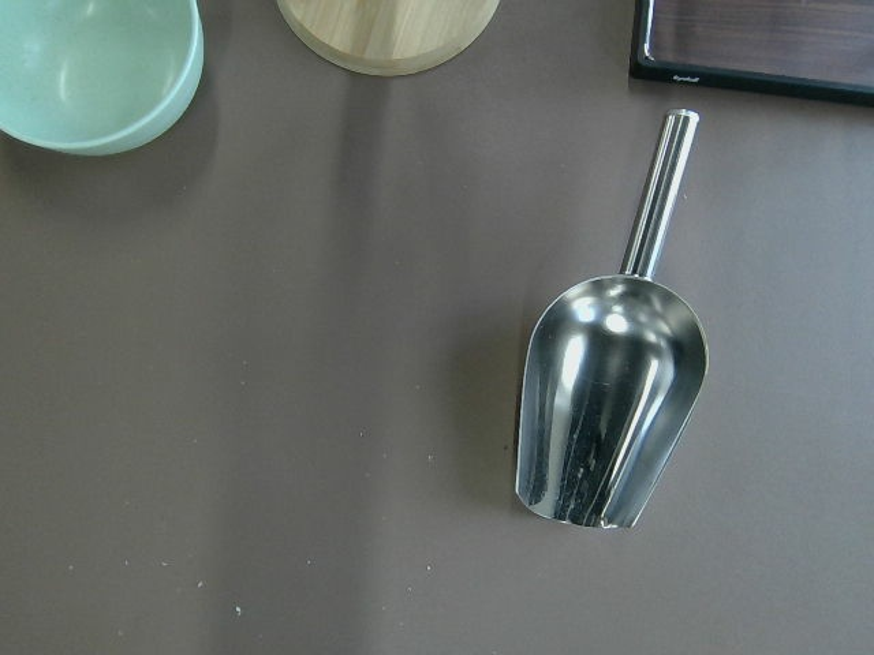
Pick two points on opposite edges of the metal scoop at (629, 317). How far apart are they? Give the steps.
True size ≈ 8.2 cm
Endpoints: (563, 293), (705, 346)
Size in pixels = sqrt((705 - 563)^2 + (346 - 293)^2) = 152 px
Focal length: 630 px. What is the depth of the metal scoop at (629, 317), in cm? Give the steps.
Depth = focal length * true size / size in pixels = 630 * 8.2 / 152 = 34.0 cm
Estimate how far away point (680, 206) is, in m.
0.393
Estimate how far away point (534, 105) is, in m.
0.399
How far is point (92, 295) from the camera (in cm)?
38.6
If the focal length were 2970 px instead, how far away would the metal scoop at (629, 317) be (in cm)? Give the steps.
Depth = focal length * true size / size in pixels = 2970 * 8.2 / 152 = 160.2 cm
